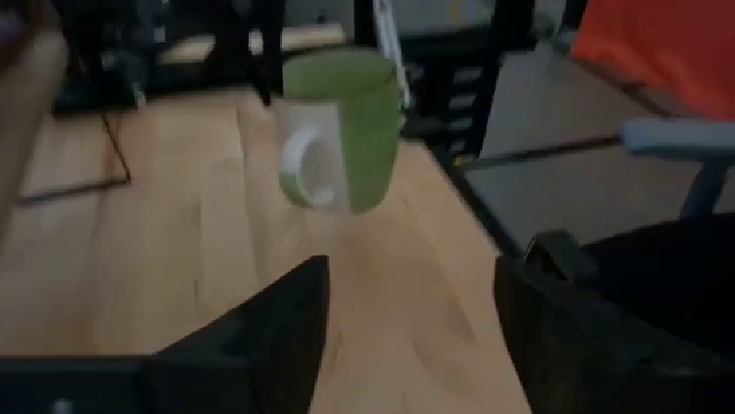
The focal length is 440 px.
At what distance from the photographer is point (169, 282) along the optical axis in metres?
0.35

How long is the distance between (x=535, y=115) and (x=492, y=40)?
146.4 cm

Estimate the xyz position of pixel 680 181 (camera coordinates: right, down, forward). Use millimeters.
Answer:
(1225, -99, 1647)

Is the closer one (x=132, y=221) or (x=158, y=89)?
(x=132, y=221)

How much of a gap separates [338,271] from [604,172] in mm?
1656

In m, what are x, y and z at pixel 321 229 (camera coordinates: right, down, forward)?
(-0.042, 0.021, 0.396)

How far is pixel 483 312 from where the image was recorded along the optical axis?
330 millimetres

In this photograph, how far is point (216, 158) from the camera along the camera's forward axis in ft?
1.55

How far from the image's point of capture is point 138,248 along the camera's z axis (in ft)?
1.22

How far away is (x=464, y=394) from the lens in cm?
28.1

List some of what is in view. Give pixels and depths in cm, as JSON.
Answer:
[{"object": "green mug", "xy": [337, 127], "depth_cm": 27.1}]

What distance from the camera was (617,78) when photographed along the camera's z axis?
7.233 feet

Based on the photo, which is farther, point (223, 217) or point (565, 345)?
point (223, 217)

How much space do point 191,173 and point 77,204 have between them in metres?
0.10

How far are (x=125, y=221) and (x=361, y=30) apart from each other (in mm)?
388

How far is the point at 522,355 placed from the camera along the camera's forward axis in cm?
9.0

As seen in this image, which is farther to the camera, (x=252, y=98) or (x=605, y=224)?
(x=605, y=224)

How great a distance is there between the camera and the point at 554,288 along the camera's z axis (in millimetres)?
85
